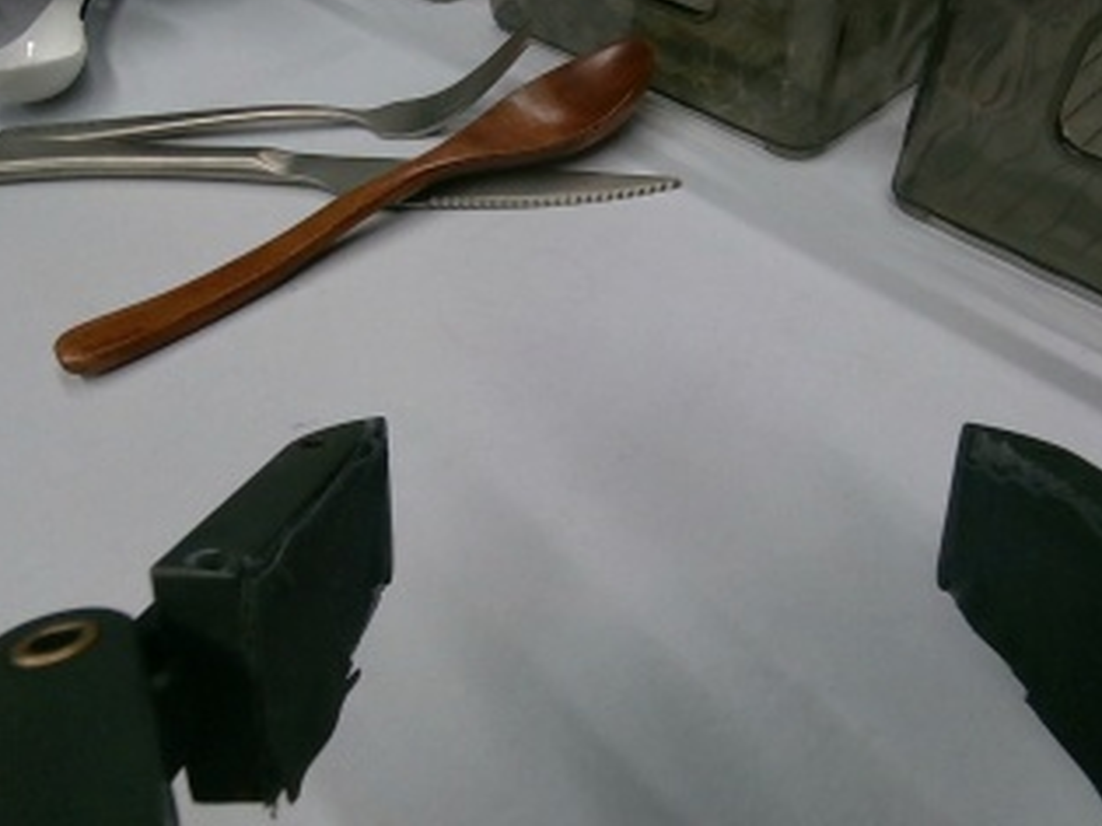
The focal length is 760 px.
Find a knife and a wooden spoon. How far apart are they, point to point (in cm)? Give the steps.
Knife: pixel (5, 162), depth: about 24.3 cm
Wooden spoon: pixel (568, 110), depth: about 22.0 cm
Gap in the image plane: about 18.2 cm
Depth gap = 24.3 - 22.0 = 2.3 cm
Distance = sqrt(gap in the image plane^2 + depth gap^2) = sqrt(18.2^2 + 2.3^2) = 18.3 cm
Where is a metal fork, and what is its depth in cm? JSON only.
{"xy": [407, 117], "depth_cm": 24.7}
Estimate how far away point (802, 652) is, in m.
0.128
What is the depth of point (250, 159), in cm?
23.2
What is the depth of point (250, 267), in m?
0.198
